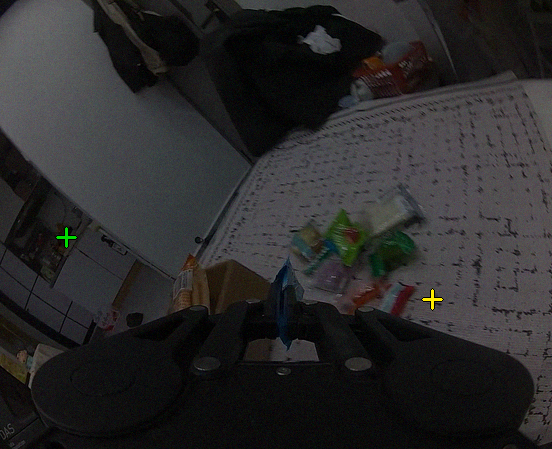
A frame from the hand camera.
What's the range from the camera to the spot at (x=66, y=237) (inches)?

75 inches.

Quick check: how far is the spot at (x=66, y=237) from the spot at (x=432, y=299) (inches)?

113 inches.

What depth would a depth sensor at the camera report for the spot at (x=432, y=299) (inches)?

8 inches.

